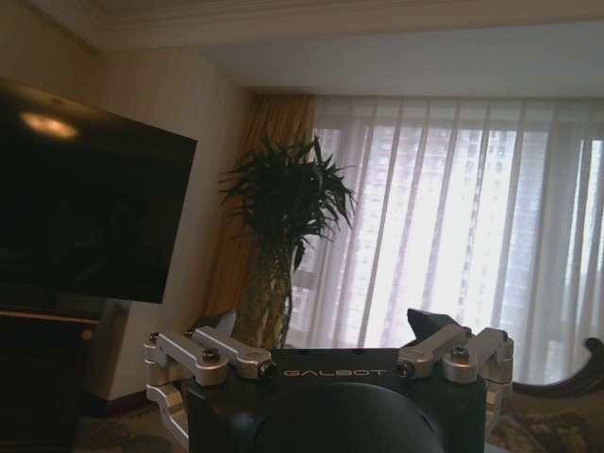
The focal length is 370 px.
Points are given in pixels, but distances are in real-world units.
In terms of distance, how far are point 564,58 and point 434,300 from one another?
1.465m

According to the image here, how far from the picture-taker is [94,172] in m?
1.858

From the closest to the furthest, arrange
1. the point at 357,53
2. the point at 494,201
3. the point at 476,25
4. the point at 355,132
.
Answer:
the point at 476,25
the point at 357,53
the point at 494,201
the point at 355,132

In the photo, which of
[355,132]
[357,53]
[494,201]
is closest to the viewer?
[357,53]

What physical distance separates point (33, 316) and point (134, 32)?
184.7 centimetres

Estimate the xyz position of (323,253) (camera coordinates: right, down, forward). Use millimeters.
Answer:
(148, 163, 2696)

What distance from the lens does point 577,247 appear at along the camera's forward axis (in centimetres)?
214.3

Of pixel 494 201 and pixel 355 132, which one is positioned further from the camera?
pixel 355 132

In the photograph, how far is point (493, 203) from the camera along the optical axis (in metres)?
2.332

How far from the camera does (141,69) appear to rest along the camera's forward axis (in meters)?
2.377

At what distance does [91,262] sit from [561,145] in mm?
2758

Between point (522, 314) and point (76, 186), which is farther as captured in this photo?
point (522, 314)

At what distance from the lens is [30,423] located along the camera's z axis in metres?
1.653

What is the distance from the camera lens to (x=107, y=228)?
188.7 centimetres

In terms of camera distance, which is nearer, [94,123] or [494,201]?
[94,123]

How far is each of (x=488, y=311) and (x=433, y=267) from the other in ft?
1.342

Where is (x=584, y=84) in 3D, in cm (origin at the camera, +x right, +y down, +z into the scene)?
(151.5, -78.7, 198.3)

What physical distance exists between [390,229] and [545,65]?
1235mm

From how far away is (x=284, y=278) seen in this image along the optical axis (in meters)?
2.038

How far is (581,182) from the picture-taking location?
2.190m

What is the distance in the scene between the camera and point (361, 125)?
2.731 meters

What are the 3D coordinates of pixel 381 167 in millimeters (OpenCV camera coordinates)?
(557, -447, 2623)

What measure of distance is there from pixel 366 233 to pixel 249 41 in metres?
1.405
